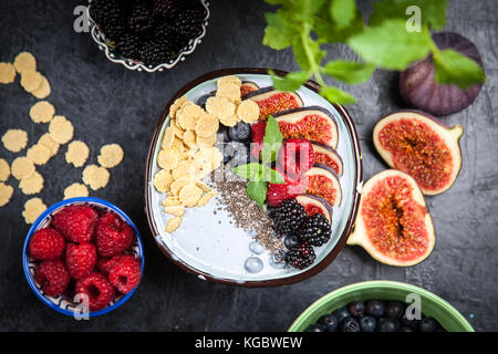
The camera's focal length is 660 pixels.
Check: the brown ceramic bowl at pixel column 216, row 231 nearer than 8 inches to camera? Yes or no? no
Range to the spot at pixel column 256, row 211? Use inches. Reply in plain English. 17.1 inches.
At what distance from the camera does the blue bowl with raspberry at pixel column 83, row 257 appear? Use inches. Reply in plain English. Somewhere near 16.4 inches.
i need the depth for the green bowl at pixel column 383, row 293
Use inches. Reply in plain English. 17.3 inches.
